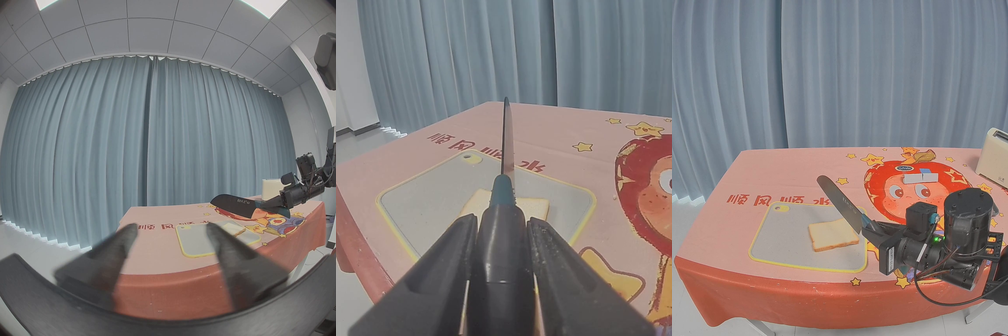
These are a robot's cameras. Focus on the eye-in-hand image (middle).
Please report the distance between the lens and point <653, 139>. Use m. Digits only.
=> 0.342
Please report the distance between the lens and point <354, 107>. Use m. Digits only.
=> 2.691
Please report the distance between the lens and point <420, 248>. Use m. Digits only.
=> 0.211
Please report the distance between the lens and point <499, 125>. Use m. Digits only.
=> 0.505
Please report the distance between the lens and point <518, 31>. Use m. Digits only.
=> 0.972
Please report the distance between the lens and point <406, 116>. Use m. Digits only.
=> 2.271
